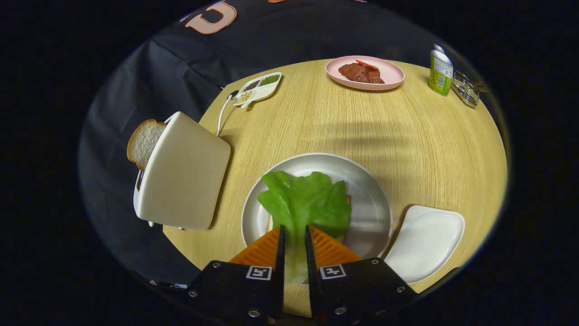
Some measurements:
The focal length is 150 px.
which is deeper the spot at pixel (x=354, y=76) or the spot at pixel (x=323, y=239)
(A) the spot at pixel (x=354, y=76)
(B) the spot at pixel (x=323, y=239)
-> (A) the spot at pixel (x=354, y=76)
quick q: the spot at pixel (x=203, y=243) farther from cam than the spot at pixel (x=373, y=254)?
(A) No
(B) Yes
-> (B) Yes
In this picture, how far from the camera is the spot at pixel (x=357, y=117)?
(A) 51 cm
(B) 24 cm
(C) 11 cm
-> (B) 24 cm
what depth is the spot at pixel (x=314, y=146) at
(A) 40 cm
(B) 25 cm
(C) 104 cm
(D) 65 cm
-> (B) 25 cm
From the camera, how far is the spot at pixel (x=354, y=103)?
(A) 12 cm
(B) 25 cm
(C) 56 cm
(D) 121 cm
-> (B) 25 cm
Any idea how far the spot at pixel (x=354, y=103) is from the spot at pixel (x=323, y=239)?
(A) 252 cm
(B) 58 cm
(C) 28 cm
(D) 121 cm
-> (C) 28 cm
